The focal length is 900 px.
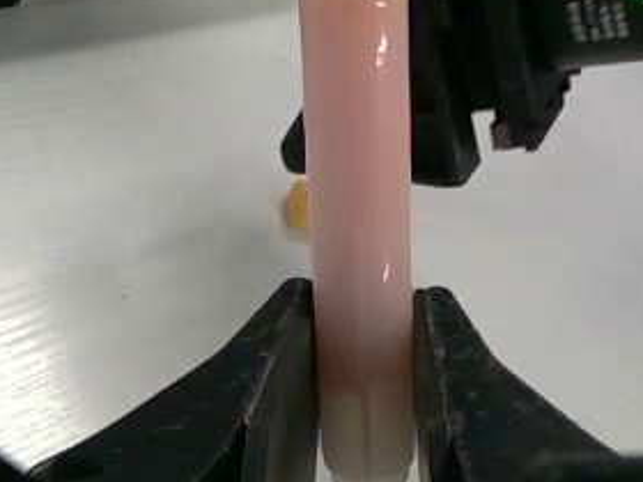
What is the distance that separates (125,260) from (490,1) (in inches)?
6.71

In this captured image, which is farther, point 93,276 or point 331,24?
point 93,276

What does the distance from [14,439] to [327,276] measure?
209mm

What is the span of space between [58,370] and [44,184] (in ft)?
0.249

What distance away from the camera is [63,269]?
1.102 feet

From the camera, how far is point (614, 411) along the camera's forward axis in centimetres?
43.0

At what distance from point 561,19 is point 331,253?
0.578ft

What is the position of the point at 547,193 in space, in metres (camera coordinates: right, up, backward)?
(0.128, 0.027, -0.499)

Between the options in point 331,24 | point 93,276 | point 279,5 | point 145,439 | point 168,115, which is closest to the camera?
point 145,439

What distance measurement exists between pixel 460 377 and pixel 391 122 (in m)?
0.035

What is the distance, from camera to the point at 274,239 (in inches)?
15.31

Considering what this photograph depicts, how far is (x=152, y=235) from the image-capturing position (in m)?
0.361

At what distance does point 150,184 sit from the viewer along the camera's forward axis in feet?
1.226

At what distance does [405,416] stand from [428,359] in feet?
0.064

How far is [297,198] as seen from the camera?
0.404 meters

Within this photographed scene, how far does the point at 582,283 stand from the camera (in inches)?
18.57

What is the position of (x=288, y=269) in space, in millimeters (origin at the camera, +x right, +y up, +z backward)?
(-13, -12, -384)

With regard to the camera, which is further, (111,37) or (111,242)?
(111,37)

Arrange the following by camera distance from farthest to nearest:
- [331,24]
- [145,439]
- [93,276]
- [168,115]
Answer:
[168,115] > [93,276] > [331,24] > [145,439]

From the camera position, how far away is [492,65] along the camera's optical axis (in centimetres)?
27.4

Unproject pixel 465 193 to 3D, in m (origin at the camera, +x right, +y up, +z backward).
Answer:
(0.075, 0.025, -0.464)

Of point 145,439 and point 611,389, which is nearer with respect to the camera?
point 145,439

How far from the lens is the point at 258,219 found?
391 mm
